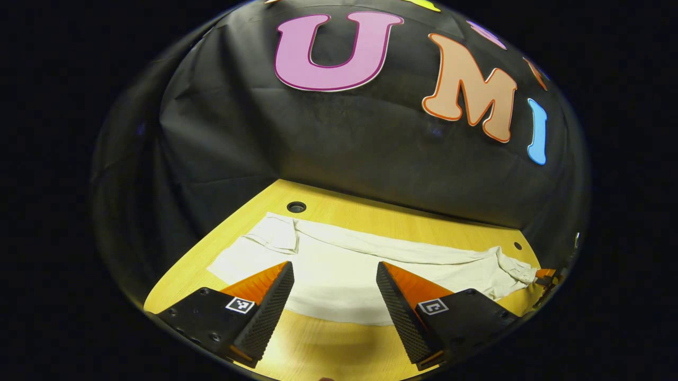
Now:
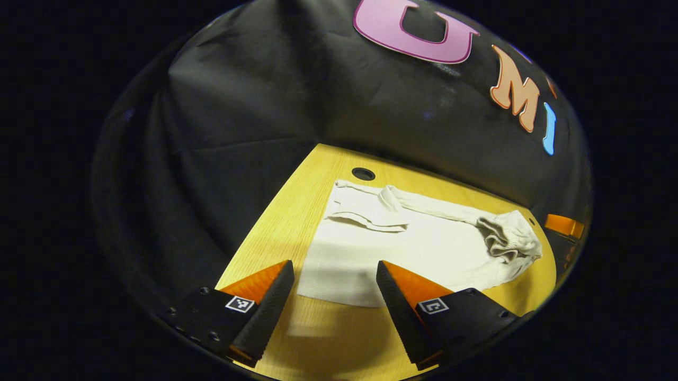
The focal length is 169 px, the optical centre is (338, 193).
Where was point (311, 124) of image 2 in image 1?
[268, 164]
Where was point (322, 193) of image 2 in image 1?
[253, 222]
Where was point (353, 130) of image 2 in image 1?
[296, 169]
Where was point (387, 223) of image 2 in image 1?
[282, 246]
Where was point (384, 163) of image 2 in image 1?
[326, 196]
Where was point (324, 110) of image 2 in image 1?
[272, 154]
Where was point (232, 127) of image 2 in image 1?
[210, 169]
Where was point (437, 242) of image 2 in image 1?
[325, 269]
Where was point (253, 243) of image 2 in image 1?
[204, 244]
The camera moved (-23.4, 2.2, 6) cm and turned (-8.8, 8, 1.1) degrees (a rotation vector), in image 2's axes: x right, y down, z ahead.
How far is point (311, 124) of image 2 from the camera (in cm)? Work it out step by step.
Match in image 1: (268, 164)
Lens distortion: too large to triangulate
Depth by eye ≈ 39.2 cm
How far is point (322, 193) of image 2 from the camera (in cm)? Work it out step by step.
Match in image 1: (253, 222)
Lens distortion: too large to triangulate
Depth by eye ≈ 29.8 cm
